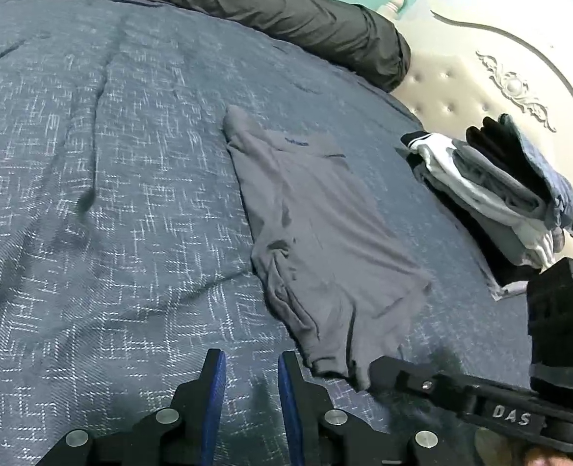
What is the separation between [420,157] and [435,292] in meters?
0.392

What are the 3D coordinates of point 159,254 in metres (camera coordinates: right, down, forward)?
(-0.073, 0.011, 0.163)

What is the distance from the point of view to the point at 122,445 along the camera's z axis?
2.17 inches

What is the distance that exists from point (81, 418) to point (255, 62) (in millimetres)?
618

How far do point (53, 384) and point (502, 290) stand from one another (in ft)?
2.015

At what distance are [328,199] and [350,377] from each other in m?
0.182

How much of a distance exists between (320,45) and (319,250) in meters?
0.905

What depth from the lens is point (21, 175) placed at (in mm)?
133

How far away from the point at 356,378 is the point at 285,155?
0.760ft

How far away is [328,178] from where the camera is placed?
339mm

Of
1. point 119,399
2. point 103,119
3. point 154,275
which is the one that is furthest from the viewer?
point 103,119

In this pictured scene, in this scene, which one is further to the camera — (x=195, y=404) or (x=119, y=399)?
(x=119, y=399)

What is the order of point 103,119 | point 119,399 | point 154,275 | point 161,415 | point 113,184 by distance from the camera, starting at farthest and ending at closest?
1. point 103,119
2. point 113,184
3. point 154,275
4. point 119,399
5. point 161,415

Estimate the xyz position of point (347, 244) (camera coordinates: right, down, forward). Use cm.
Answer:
(5.6, 1.0, 27.5)

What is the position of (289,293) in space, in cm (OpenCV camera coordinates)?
(0.2, 3.9, 19.4)

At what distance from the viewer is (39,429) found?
0.229 feet

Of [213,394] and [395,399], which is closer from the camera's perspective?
[213,394]

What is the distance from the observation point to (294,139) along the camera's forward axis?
359mm

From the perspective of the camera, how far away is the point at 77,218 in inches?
5.53

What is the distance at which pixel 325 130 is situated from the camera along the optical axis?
45.7 centimetres

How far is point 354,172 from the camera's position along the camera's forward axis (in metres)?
0.410

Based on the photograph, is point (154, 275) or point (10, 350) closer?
point (10, 350)

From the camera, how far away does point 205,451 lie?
59mm
